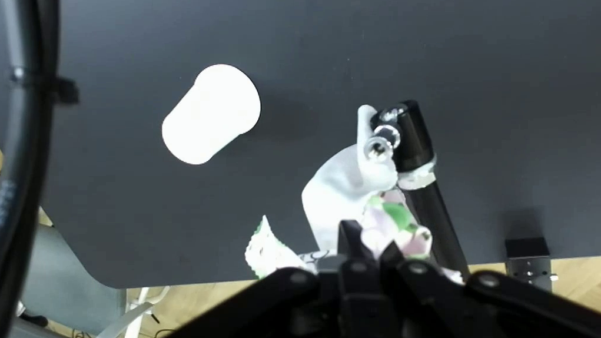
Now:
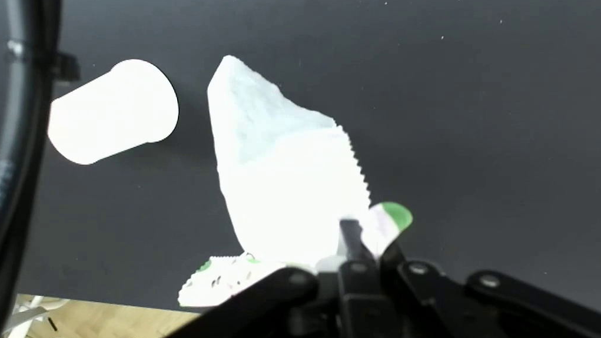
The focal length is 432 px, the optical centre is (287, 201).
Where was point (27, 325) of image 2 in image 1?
[139, 321]
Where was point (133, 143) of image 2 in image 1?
[231, 137]
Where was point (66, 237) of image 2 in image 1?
[178, 230]
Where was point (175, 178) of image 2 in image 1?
[266, 162]
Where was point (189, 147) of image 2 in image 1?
[275, 132]
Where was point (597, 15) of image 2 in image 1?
out of view
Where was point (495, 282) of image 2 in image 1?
on the gripper
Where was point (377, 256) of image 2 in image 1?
on the gripper
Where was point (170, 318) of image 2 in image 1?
hidden
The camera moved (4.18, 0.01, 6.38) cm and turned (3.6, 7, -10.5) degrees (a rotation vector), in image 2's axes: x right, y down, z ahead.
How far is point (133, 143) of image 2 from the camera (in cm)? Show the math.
Match in image 1: (231, 137)
Lens distortion: small
Without the rotation = (231, 137) rotated by (-3.6, -7, 10.5) degrees = (188, 149)
Shift in x = 188 - 133 = 55 px
Pixels from centre = 188 - 287 = -99 px
Depth = (focal length · move right - pixels from centre · move ahead) / shift = (432 · 4.18 - (-99) · 6.38) / 55 = (1805.76 - (-631.62)) / 55 = 2437.38 / 55 = 44.3 cm
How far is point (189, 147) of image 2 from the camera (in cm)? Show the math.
Match in image 1: (275, 132)
Lens distortion: small
Without the rotation = (275, 132) rotated by (-3.6, -7, 10.5) degrees = (233, 153)
Shift in x = 233 - 189 = 44 px
Pixels from centre = 233 - 287 = -54 px
Depth = (focal length · move right - pixels from centre · move ahead) / shift = (432 · 4.18 - (-54) · 6.38) / 44 = (1805.76 - (-344.52)) / 44 = 2150.28 / 44 = 48.9 cm
